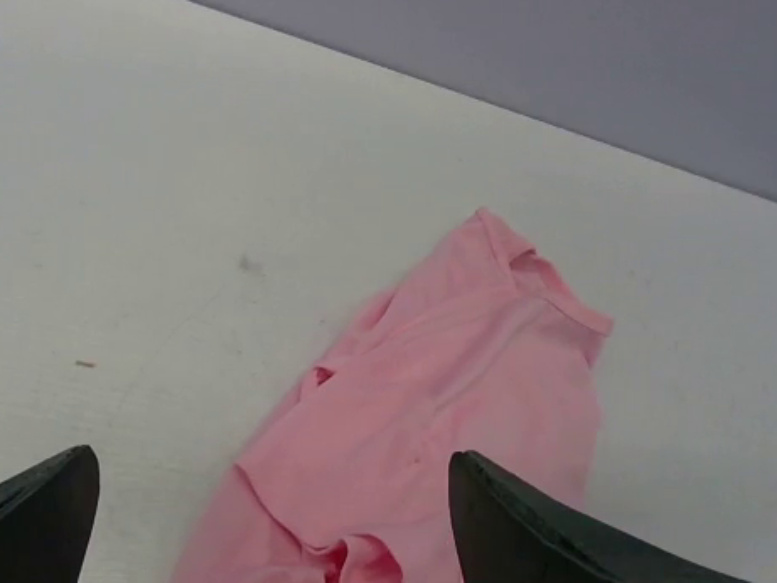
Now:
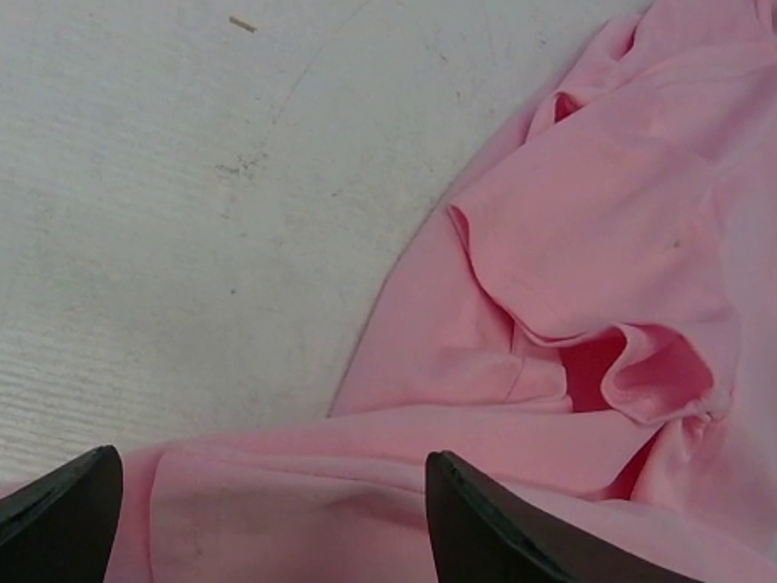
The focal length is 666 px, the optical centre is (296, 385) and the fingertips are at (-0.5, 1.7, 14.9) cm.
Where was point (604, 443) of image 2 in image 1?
out of view
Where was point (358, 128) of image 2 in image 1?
[172, 417]
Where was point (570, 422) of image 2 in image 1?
out of view
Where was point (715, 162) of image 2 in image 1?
[437, 396]
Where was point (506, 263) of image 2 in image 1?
[287, 496]
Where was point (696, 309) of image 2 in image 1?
[423, 509]
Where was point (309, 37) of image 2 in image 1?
[134, 361]
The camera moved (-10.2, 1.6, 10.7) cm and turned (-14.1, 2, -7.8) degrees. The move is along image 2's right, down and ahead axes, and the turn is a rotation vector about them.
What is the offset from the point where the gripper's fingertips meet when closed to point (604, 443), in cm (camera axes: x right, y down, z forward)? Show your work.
Match in image 1: out of view, so can't triangulate
Depth by eye ≈ 22.0 cm
Right of the camera ≈ 10.3 cm
Down from the camera ≈ 2.0 cm
Offset = (right, down, depth) - fingertips = (10.3, 2.0, 22.0) - (-0.5, 1.7, 14.9) = (10.8, 0.3, 7.1) cm
If I closed now, would that point be between the fingertips? no
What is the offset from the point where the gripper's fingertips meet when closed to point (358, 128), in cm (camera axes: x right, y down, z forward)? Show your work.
Match in image 1: (172, 417)
Lens distortion: small
With the camera's turn undone = (172, 417) rotated by (14.1, -2, 7.8) degrees = (153, 232)
Disparity in x = 153 - 358 = -205 px
Pixels from centre = 153 - 296 = -143 px
Depth = (focal length * move right - pixels from centre * move ahead) / disparity = (666 * (-10.2) - (-143) * 10.7) / (-205) = (-6793.2 - (-1530.1)) / (-205) = -5263.1 / (-205) = 25.7 cm
Right of the camera = (x - centre x) * depth / focal length = (358 - 296) * 25.7 / 666 = 2.4 cm
Down from the camera = (y - centre y) * depth / focal length = (128 - 385) * 25.7 / 666 = -9.9 cm
Offset = (right, down, depth) - fingertips = (2.4, -9.9, 25.7) - (-0.5, 1.7, 14.9) = (2.9, -11.6, 10.8) cm
If I closed now, would that point be between the fingertips? no
